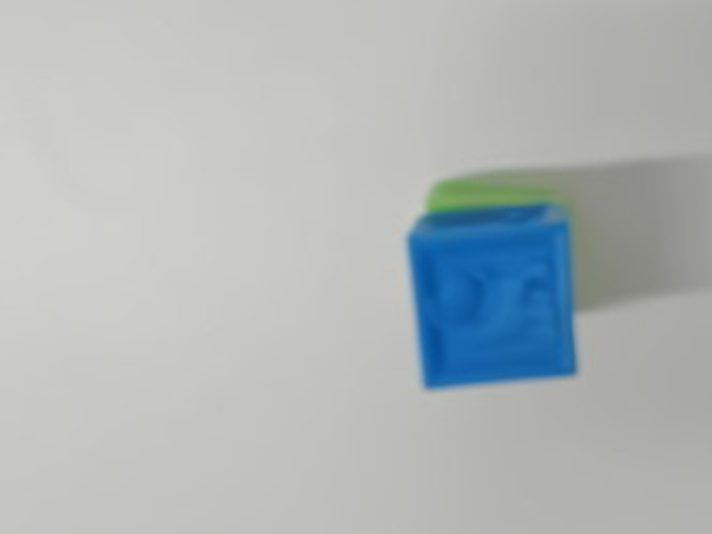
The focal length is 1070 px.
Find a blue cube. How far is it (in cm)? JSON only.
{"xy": [488, 268], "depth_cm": 35.9}
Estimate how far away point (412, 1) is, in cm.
42.9
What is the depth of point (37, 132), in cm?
44.5
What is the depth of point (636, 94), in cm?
43.8
